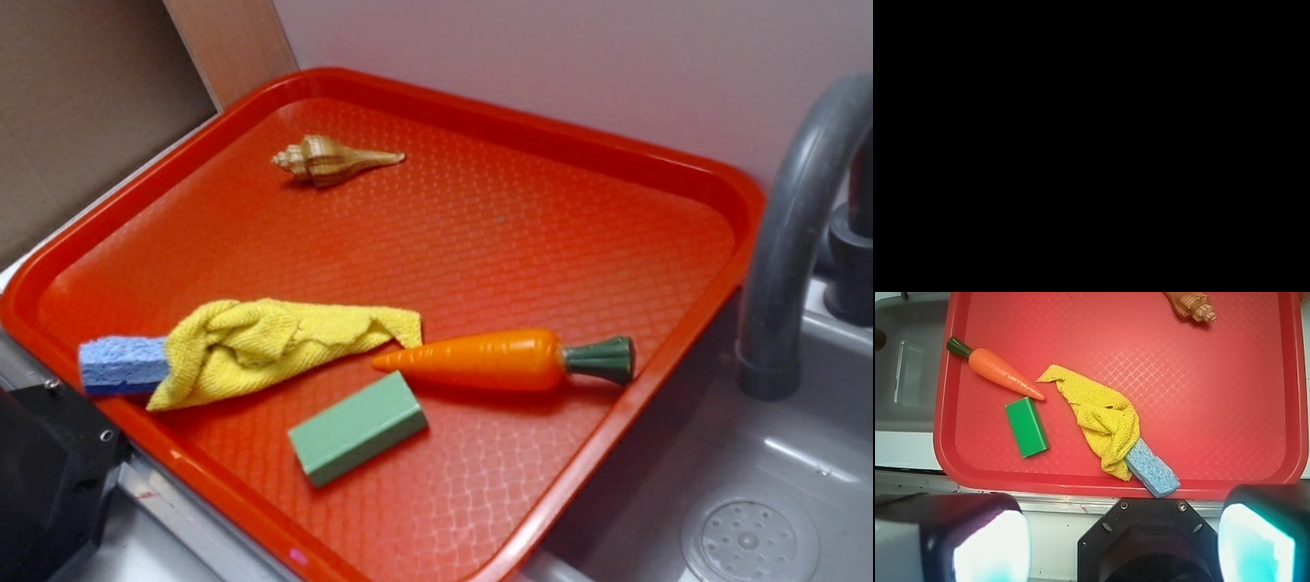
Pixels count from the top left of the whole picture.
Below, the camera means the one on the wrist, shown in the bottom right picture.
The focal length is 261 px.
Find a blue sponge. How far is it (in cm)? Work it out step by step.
Pixel: (1152, 469)
Edges: (1131, 450), (1172, 492)
Size in the image = √((1172 - 1131)² + (492 - 450)²) = 59 px
Actual size ≈ 5.7 cm
Depth = focal length × actual size / size in the image = 261 × 5.7 / 59 = 25.2 cm
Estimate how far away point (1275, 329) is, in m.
0.29
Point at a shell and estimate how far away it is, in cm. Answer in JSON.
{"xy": [1187, 301], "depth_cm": 27.5}
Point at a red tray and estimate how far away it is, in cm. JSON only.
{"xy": [1229, 428], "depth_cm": 28.4}
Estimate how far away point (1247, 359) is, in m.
0.29
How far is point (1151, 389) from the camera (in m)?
0.29
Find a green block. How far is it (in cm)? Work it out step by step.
Pixel: (1027, 427)
Edges: (1017, 400), (1036, 453)
Size in the image = √((1036 - 1017)² + (453 - 400)²) = 56 px
Actual size ≈ 5.8 cm
Depth = focal length × actual size / size in the image = 261 × 5.8 / 56 = 27.0 cm
